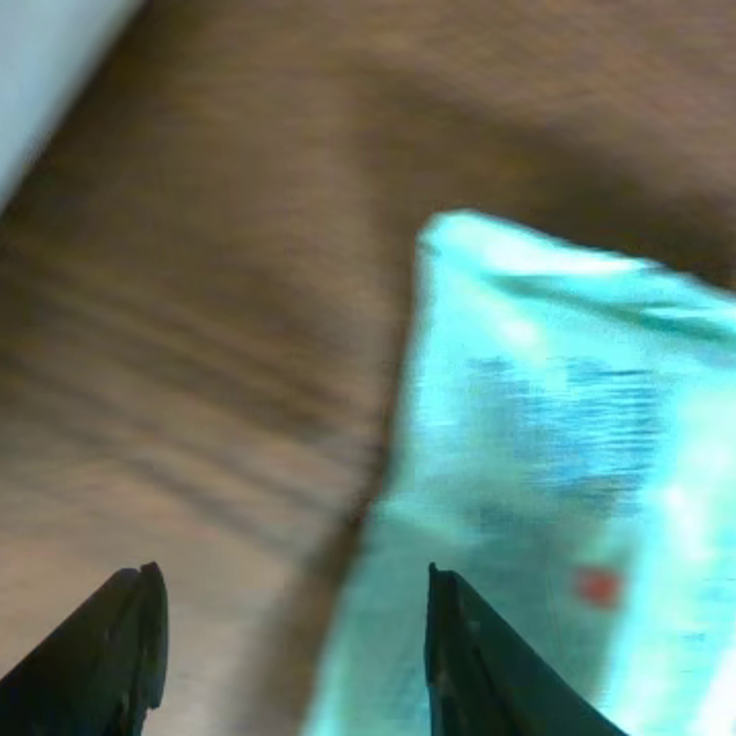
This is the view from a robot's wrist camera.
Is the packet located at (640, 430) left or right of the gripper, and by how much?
6.2 cm to the right
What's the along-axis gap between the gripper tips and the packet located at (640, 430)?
2.7 cm
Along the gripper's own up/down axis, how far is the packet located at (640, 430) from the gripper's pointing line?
1.4 cm up
